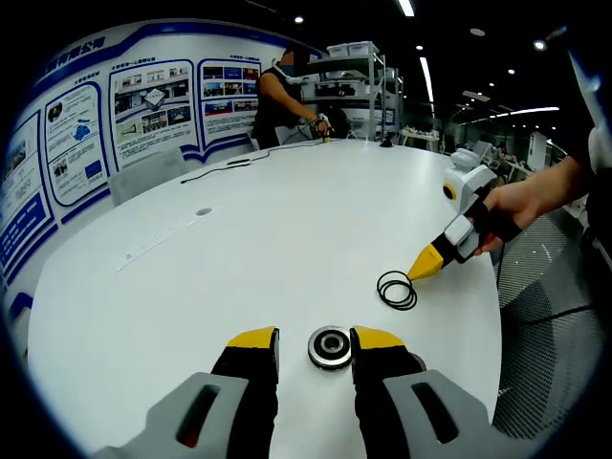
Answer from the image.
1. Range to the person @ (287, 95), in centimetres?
The person @ (287, 95) sits about 114.9 centimetres away.
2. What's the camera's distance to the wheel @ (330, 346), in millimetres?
Close to 155 millimetres.
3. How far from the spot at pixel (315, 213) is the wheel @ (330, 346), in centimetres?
I get 28.7 centimetres.
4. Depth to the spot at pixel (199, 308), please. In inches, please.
About 8.2 inches from the camera.
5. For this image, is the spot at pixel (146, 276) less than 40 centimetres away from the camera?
Yep.
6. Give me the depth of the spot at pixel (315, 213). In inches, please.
Somewhere near 16.0 inches.
